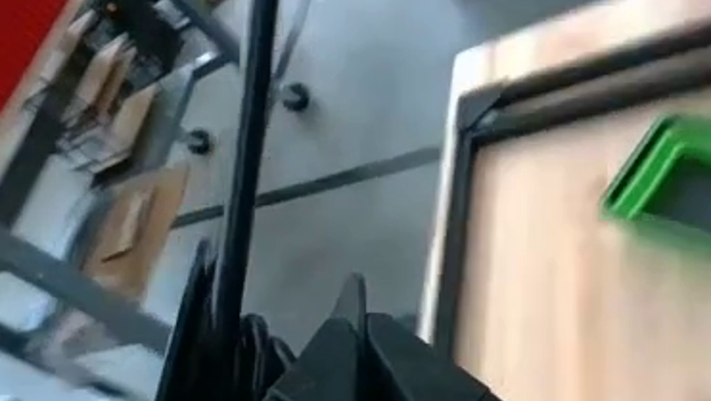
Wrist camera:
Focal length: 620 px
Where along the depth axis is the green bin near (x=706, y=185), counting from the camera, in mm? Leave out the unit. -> 564
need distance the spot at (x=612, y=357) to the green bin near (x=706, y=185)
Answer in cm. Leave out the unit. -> 17
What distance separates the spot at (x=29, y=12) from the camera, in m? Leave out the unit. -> 1.42
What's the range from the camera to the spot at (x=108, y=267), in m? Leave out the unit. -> 1.73
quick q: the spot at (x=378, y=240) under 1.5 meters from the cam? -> No
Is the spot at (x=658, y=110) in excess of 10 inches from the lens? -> Yes
